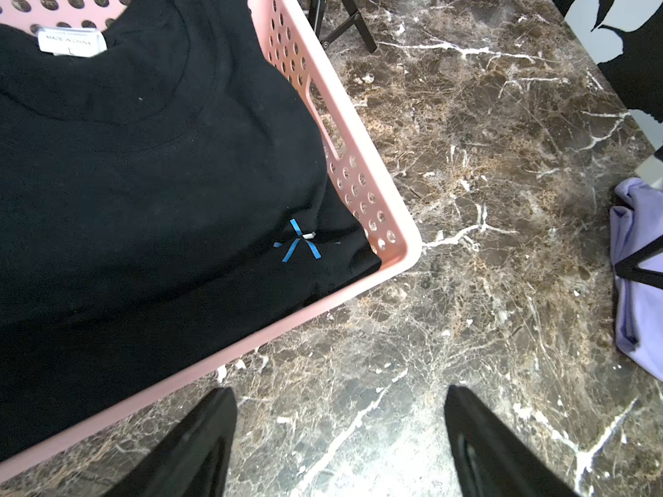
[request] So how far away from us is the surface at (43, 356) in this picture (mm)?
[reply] about 142 millimeters
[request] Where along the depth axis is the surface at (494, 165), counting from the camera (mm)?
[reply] about 337 millimeters
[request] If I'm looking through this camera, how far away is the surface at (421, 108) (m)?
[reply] about 0.337 meters
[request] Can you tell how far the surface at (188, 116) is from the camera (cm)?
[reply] about 19.5 centimeters
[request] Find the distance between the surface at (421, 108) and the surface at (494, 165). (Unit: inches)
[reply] about 4.4 inches
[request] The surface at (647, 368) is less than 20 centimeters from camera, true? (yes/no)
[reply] no
